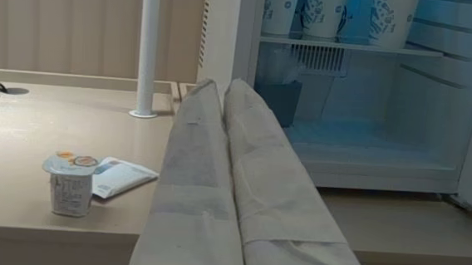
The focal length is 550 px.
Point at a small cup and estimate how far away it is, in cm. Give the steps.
Position in the image: (69, 166)
Endpoints: (61, 214), (73, 153)
Size in pixels = √((73 - 61)² + (214 - 153)²) = 62 px
Actual size ≈ 7.4 cm
Depth = focal length × actual size / size in pixels = 550 × 7.4 / 62 = 65.6 cm
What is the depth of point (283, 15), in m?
0.84
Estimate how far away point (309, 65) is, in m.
0.93
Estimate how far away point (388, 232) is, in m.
0.69
